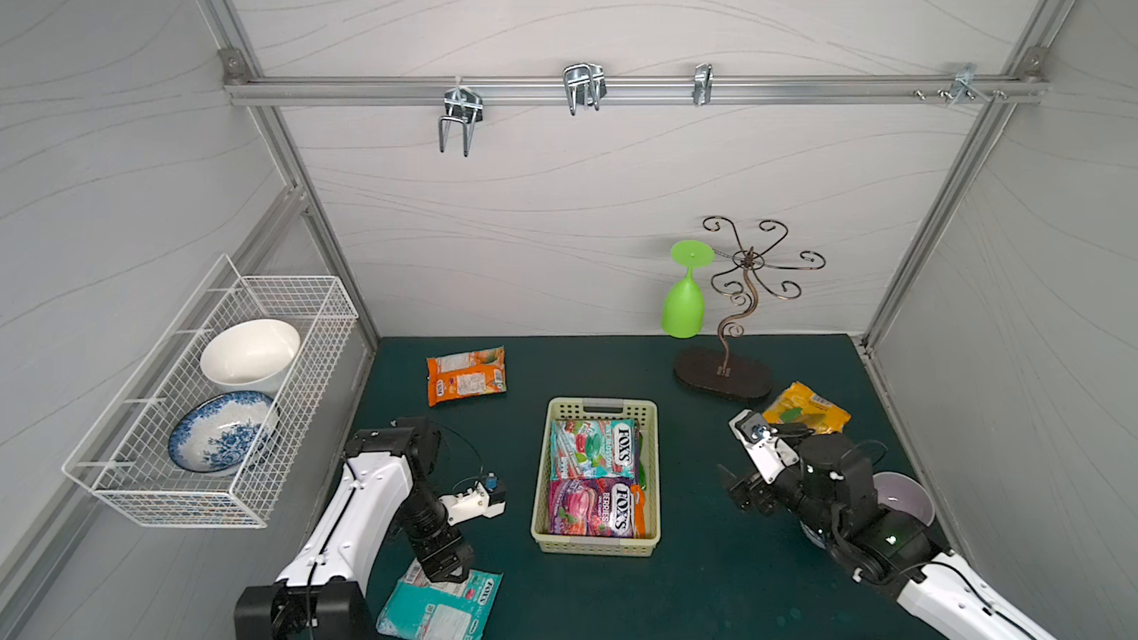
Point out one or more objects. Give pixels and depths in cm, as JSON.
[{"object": "orange Fox's candy bag", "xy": [454, 375], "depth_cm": 114.7}, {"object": "purple Fox's berries candy bag", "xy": [596, 507], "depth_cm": 90.7}, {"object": "pale green plastic basket", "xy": [597, 475], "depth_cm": 94.2}, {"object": "teal Fox's mint candy bag", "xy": [582, 449], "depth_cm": 97.0}, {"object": "teal candy bag back side", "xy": [450, 618], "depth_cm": 81.8}, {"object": "green plastic wine glass", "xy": [682, 312], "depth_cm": 97.7}]
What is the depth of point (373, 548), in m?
0.511
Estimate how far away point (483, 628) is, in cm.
81.4
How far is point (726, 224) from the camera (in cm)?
99.2
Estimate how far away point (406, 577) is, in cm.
85.9
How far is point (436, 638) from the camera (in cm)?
79.9
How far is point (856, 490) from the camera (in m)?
0.550
